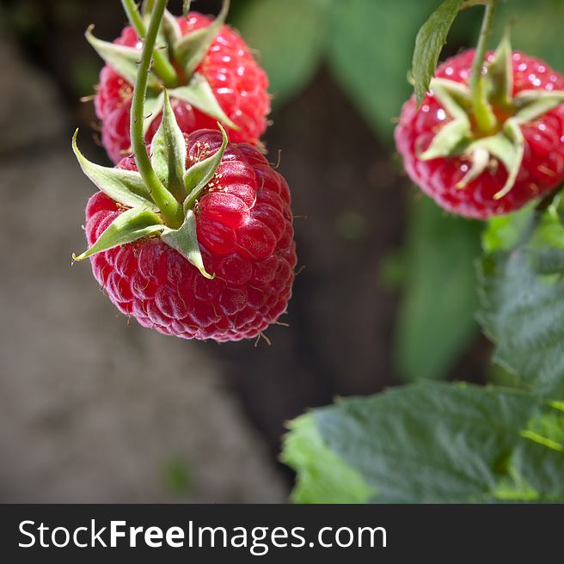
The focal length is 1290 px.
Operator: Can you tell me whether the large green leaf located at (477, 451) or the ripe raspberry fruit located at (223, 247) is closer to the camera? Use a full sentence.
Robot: Of the large green leaf located at (477, 451) and the ripe raspberry fruit located at (223, 247), the one in front from the camera's view is the ripe raspberry fruit.
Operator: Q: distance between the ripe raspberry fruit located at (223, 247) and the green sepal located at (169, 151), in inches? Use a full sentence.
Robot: Between the ripe raspberry fruit located at (223, 247) and the green sepal located at (169, 151), the distance is 0.4 in.
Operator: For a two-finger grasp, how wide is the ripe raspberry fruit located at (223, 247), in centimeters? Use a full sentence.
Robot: Side to side, the width of the ripe raspberry fruit located at (223, 247) is about 1.9 cm.
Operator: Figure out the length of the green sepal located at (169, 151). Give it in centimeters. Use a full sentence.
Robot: The overall length of the green sepal located at (169, 151) works out to 1.0 cm.
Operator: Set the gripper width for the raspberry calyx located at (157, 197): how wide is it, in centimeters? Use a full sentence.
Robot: For the raspberry calyx located at (157, 197), the width is 1.8 cm.
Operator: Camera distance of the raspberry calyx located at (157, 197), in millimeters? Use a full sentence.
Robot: The depth of the raspberry calyx located at (157, 197) is 117 mm.
